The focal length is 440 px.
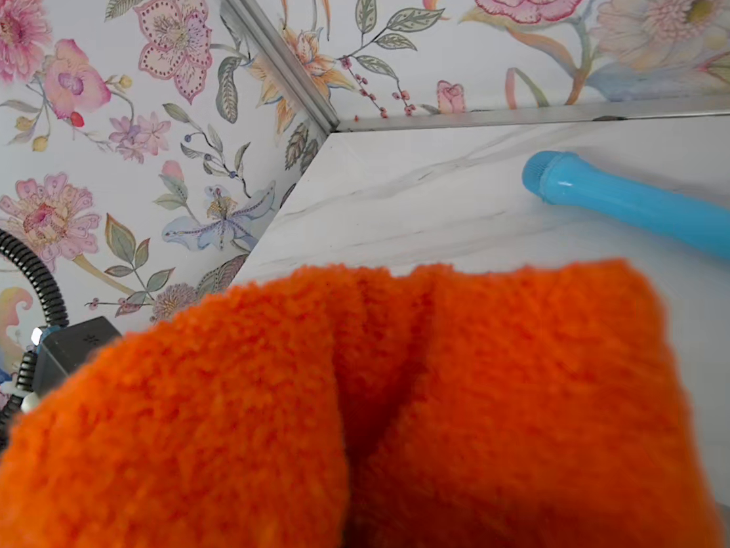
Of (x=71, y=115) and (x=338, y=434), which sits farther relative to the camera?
(x=71, y=115)

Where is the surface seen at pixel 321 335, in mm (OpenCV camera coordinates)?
(-8, 9, 70)

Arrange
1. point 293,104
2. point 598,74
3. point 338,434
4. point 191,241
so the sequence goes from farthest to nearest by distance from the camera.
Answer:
1. point 293,104
2. point 191,241
3. point 598,74
4. point 338,434

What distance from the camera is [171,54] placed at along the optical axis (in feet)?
2.160

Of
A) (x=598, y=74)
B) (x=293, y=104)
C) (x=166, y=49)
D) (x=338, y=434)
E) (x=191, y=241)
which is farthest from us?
(x=293, y=104)

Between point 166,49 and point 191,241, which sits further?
point 191,241

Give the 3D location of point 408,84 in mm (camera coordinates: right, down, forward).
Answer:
(60, -275, 703)

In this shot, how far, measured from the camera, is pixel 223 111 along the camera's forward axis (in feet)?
2.432

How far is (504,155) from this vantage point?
22.64 inches

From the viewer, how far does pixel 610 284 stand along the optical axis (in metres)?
0.077

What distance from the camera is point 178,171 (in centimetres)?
70.9

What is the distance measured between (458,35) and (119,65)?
0.492 metres

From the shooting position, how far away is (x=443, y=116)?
0.712m

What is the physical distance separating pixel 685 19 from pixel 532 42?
13.4 cm

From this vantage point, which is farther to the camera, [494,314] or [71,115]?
[71,115]

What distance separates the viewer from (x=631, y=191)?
428 millimetres

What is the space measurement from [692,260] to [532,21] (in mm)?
287

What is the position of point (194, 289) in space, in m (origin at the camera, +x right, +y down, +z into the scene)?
(-0.323, 0.026, 0.777)

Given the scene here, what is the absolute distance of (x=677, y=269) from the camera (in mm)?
414

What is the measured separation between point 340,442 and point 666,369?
0.158 feet

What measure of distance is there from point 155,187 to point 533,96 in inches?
22.44

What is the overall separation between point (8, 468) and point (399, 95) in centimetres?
75.3

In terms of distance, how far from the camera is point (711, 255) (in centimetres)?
40.8
